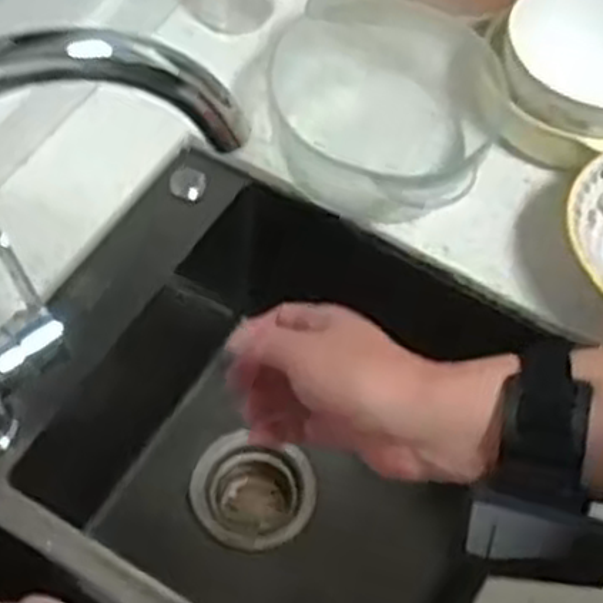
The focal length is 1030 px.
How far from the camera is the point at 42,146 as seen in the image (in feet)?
2.575

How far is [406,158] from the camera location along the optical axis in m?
0.883

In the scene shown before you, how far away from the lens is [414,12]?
870 millimetres

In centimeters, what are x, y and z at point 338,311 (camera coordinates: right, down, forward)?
(1.8, 0.5, 51.9)

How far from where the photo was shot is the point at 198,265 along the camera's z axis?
0.970 m

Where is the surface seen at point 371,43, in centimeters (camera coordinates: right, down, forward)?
(5.6, -20.9, 85.1)

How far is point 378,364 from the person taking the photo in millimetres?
470

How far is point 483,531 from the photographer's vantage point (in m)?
0.440

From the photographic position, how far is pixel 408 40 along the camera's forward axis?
84.9 cm

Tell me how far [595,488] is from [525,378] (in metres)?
0.058

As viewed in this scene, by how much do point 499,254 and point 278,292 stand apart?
23.9cm

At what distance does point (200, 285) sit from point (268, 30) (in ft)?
0.800

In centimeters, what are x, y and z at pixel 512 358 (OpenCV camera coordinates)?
(9.4, 2.6, 46.5)

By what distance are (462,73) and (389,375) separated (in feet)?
1.494

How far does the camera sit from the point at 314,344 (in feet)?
1.624

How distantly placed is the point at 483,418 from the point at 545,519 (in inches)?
1.95

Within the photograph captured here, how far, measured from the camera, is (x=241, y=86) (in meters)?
0.902
